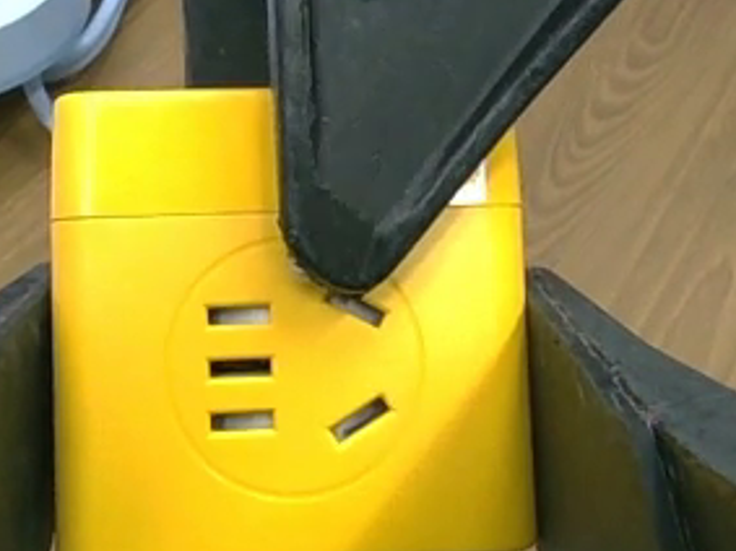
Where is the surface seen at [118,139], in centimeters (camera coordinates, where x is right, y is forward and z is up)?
(-3.0, 11.9, 1.6)

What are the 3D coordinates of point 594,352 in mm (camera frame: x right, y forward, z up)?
(25, 114, -8)

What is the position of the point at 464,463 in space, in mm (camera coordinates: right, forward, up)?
(11, 124, -22)

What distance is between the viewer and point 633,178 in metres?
0.44

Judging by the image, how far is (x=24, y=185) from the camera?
0.38m

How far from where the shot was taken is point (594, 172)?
0.44m

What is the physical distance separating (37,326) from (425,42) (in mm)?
58

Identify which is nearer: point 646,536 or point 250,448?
point 646,536

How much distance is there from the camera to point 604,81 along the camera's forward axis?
470mm

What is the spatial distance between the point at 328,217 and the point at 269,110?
1.7 cm

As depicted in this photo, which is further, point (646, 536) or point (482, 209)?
point (482, 209)

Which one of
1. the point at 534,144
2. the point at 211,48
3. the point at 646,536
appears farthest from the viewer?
the point at 534,144

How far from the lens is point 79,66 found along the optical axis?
0.40 m

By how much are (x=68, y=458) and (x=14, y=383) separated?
11mm

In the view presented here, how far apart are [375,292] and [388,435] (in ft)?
0.06

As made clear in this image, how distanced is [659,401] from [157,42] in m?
0.37

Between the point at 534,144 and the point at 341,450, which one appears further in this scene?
the point at 534,144

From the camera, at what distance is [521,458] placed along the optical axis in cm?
12.6

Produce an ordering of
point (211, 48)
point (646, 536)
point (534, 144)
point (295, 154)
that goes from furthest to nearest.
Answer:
point (534, 144) → point (211, 48) → point (295, 154) → point (646, 536)

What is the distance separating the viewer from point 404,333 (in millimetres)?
123

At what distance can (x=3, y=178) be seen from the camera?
1.241ft

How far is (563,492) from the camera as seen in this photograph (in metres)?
0.12
